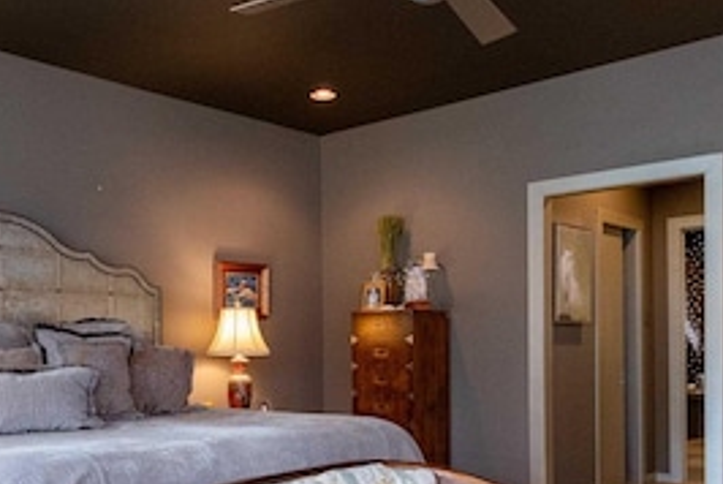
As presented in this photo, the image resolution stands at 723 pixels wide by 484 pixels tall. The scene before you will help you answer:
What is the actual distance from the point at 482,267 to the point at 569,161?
0.88m

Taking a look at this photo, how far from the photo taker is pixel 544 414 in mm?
5396

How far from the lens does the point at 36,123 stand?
4811mm

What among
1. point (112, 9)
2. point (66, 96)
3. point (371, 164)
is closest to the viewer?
point (112, 9)

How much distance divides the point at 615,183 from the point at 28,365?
11.5 ft

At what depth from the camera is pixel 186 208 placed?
556cm

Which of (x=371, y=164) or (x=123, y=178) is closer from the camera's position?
(x=123, y=178)

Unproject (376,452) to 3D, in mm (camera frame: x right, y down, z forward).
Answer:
(59, 881, 3371)

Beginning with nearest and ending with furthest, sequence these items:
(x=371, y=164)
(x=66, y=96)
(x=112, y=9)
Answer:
1. (x=112, y=9)
2. (x=66, y=96)
3. (x=371, y=164)

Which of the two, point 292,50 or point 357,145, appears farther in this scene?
point 357,145

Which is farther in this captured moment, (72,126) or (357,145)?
(357,145)

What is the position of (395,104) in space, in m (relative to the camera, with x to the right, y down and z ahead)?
(0.21, -0.91, 5.86)

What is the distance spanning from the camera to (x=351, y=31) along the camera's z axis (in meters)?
4.47

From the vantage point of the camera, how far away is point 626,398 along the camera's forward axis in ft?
22.7

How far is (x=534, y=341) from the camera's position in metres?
5.43

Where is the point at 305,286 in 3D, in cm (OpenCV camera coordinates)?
(-44, 36, 636)

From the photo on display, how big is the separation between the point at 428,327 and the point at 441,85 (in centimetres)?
155

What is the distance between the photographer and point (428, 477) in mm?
3034

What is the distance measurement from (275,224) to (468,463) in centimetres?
222

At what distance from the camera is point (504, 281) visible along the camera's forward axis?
18.3ft

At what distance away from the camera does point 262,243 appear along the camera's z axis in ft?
19.8

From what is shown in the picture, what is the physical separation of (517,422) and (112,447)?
340cm

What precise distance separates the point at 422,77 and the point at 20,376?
3.08m
